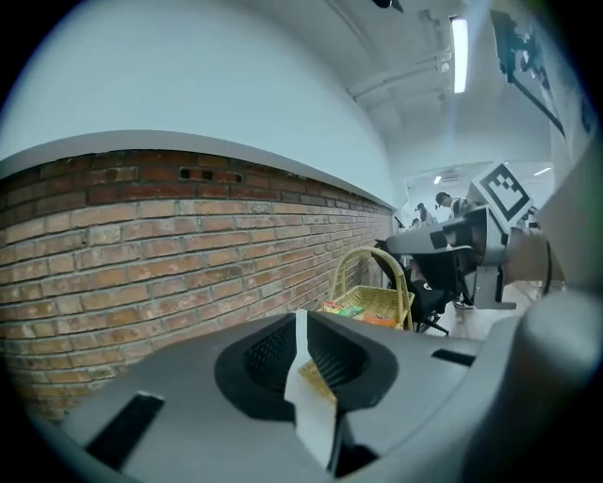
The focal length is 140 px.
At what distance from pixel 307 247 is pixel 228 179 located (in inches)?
19.54

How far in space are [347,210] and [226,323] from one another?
1088 mm

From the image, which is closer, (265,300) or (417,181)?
(265,300)

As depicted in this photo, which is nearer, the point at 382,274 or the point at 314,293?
the point at 314,293

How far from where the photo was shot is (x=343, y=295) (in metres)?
0.340

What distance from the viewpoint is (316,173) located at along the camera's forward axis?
670mm

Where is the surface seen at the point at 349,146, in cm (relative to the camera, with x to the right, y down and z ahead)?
(37.5, -73.2, 93.1)

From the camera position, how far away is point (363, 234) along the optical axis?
53.18 inches

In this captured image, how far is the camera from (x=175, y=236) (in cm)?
35.2

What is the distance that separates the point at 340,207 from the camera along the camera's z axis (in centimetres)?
104.3

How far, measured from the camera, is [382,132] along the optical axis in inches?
91.61

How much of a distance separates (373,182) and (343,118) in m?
0.686

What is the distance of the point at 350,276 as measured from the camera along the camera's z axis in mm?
1122

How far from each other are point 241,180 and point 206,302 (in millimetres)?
461

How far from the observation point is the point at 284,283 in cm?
63.9

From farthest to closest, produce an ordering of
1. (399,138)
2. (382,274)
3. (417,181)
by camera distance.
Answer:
(417,181), (399,138), (382,274)

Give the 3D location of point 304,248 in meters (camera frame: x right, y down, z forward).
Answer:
(0.026, 0.030, 0.745)
